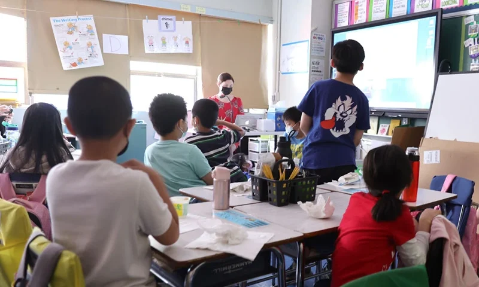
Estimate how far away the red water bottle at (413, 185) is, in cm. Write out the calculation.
Opposite edges: (413, 147), (409, 202)
Real span ≈ 25.0 cm
Span in the image = √((413 - 409)² + (202 - 147)²) = 55 px
Focal length ≈ 390 px
Depth = focal length · real span / span in the image = 390 · 25.0 / 55 = 177.3 cm
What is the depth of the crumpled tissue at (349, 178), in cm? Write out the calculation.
Opposite edges: (338, 184), (358, 174)
Real span ≈ 12.1 cm
Span in the image = √((358 - 338)² + (184 - 174)²) = 22 px
Depth = focal length · real span / span in the image = 390 · 12.1 / 22 = 214.5 cm
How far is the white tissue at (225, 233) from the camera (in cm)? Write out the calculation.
Opposite edges: (198, 222), (246, 237)
Real span ≈ 15.4 cm
Span in the image = √((246 - 198)² + (237 - 222)²) = 50 px
Depth = focal length · real span / span in the image = 390 · 15.4 / 50 = 120.1 cm
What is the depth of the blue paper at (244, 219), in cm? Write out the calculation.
Opposite edges: (212, 213), (269, 224)
Real span ≈ 21.4 cm
Span in the image = √((269 - 212)² + (224 - 213)²) = 58 px
Depth = focal length · real span / span in the image = 390 · 21.4 / 58 = 143.9 cm
